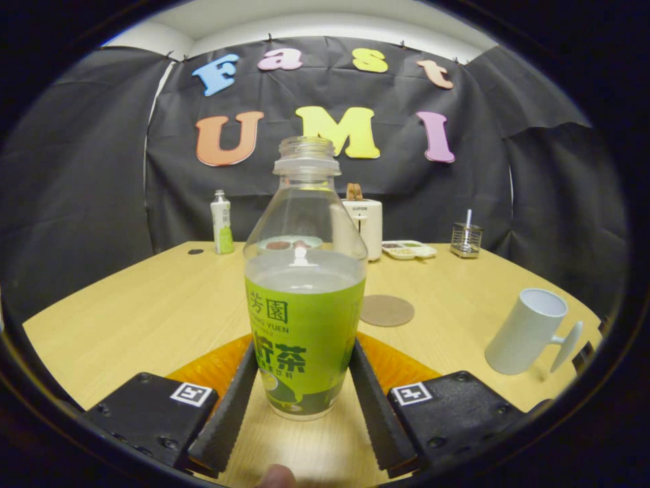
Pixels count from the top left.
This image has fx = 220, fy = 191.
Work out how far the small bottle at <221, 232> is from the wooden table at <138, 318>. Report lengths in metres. Approximately 0.403m.
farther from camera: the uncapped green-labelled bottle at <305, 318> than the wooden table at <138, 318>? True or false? False.
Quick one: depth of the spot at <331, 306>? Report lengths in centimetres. Approximately 9.3cm.
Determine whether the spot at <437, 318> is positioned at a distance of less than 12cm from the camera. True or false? False.
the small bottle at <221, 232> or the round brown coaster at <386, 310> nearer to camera The round brown coaster.
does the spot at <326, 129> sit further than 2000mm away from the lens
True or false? False.
